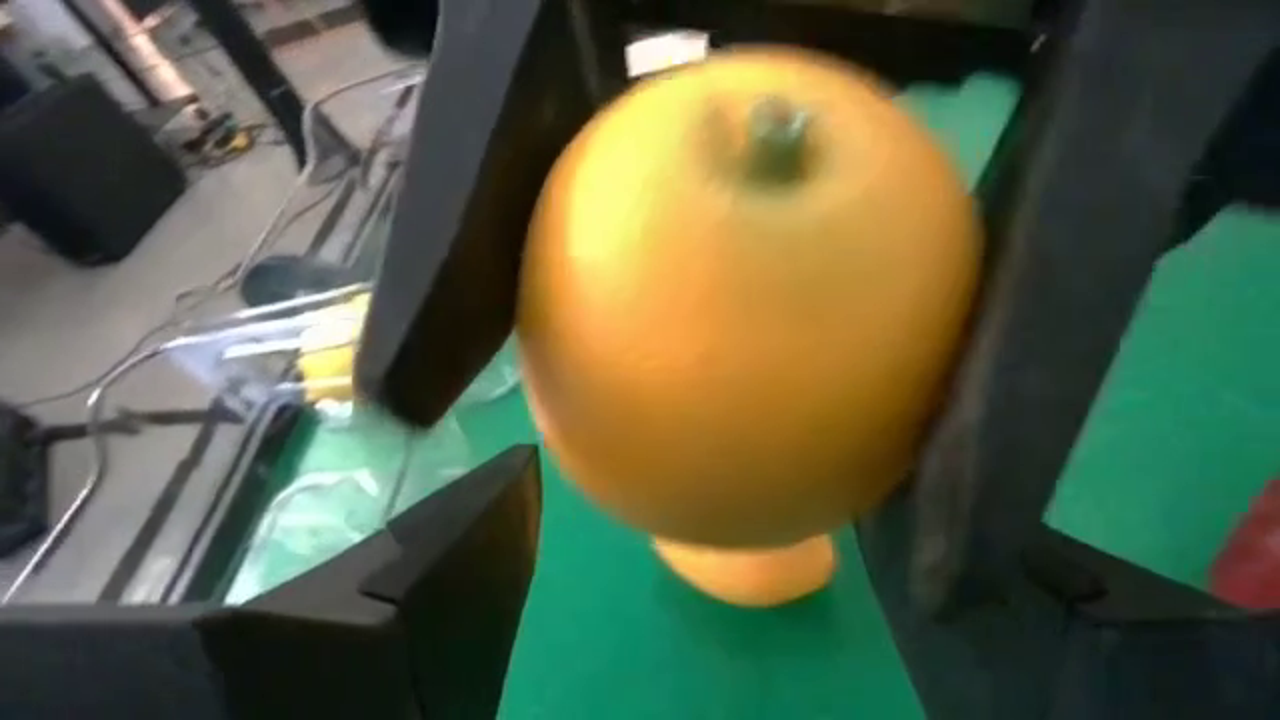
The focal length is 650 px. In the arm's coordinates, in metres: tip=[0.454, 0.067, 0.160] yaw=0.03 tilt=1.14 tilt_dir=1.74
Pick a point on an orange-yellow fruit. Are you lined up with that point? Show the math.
Orange-yellow fruit: at (745, 297)
Spot straight below the gripper: (704, 478)
Gap right in the image: about 0.014 m
Gap up in the image: about -0.018 m (as if seen from straight overhead; perspective puts the point's pixel above the landing spot)
Image right, in the arm's axes = (cos(yaw), sin(yaw)) = (cos(0.03), sin(0.03)) = (1.000, 0.030)
Image up, in the arm's axes = (-sin(yaw), cos(yaw)) = (-0.030, 1.000)
Move = gap right * image right + gap up * image up = 0.014 * (1.000, 0.030) + (-0.018) * (-0.030, 1.000) = (0.015, -0.018) m
Goal = tip + move = (0.454, 0.067) + (0.015, -0.018) = (0.469, 0.049) m
Distance to move = sqrt(0.015^2 + (-0.018)^2) = 0.023 m
Lined up (within 0.02 m)? 0.023 >= 0.02, so no
